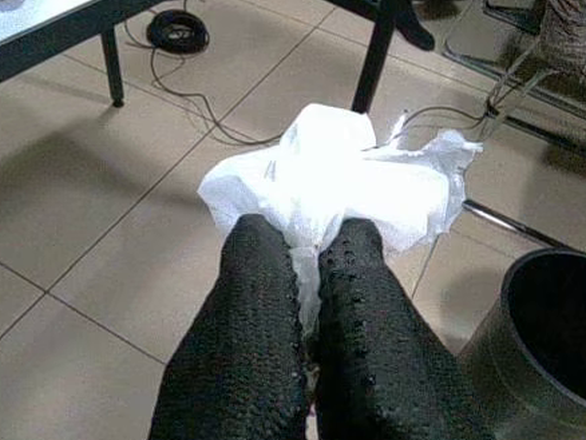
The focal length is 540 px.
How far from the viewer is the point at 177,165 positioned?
109.7 cm

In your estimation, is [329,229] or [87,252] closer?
[329,229]

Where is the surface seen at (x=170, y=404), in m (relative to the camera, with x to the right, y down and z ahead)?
(-0.014, 0.021, 0.061)

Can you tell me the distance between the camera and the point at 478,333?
0.80 m

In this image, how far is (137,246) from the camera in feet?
3.13

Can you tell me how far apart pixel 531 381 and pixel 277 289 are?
70.3 cm

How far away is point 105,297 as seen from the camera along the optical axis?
883 millimetres

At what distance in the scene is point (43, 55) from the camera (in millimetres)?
212

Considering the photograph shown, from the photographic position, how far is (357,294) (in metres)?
0.07

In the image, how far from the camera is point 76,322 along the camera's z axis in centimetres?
84.8

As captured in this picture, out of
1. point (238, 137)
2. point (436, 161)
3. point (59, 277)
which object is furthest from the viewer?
point (238, 137)

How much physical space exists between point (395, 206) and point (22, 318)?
885mm

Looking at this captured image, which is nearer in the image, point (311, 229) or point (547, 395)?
point (311, 229)

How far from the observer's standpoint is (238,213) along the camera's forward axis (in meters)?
0.09

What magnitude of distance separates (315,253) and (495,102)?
56.18 inches

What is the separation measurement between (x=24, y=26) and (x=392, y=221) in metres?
0.18

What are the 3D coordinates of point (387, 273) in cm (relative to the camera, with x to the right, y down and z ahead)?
(1.3, 0.8, 7.8)

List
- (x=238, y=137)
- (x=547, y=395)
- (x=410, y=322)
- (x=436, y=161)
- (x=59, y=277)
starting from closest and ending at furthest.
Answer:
(x=410, y=322), (x=436, y=161), (x=547, y=395), (x=59, y=277), (x=238, y=137)

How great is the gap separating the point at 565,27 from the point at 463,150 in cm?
90.5

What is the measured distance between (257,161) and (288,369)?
4.3cm

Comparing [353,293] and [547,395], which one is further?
[547,395]

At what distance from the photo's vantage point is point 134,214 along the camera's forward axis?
1.00 m

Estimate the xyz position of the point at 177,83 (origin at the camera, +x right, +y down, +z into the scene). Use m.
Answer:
(-0.279, -0.328, 1.266)
